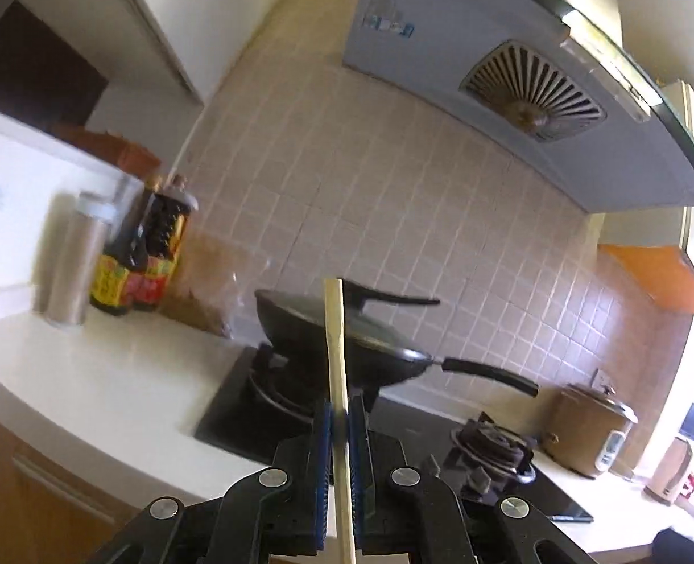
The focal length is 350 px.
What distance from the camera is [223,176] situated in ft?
2.630

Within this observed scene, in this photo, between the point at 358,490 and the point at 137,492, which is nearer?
the point at 358,490

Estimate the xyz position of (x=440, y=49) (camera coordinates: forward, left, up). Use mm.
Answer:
(651, -211, 536)

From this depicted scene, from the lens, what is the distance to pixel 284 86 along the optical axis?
31.83 inches

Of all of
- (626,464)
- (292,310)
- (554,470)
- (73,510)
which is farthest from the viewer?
(626,464)

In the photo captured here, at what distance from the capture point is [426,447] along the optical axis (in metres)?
0.571

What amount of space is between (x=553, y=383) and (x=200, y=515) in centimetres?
117.9

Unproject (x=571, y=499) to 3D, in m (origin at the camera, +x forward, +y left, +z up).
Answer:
(0.512, -0.478, -0.435)

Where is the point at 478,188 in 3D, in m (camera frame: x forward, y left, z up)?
(0.894, -0.357, 0.265)

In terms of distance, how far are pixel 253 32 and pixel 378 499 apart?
3.454ft

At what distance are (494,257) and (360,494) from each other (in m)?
0.938

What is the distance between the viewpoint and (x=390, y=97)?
33.35 inches

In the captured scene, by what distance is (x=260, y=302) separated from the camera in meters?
0.517

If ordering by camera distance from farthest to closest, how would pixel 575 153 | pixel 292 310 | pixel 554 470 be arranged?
pixel 575 153
pixel 554 470
pixel 292 310

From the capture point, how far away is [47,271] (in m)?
0.405

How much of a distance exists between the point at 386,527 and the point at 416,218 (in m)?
0.856

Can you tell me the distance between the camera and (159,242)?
645mm

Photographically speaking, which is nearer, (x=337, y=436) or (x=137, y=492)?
(x=337, y=436)

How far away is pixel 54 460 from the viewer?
8.65 inches

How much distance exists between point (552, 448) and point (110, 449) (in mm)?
1076

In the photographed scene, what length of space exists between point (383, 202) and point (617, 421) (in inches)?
35.14

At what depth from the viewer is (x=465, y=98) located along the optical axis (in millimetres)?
806

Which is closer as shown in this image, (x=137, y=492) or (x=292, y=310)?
(x=137, y=492)
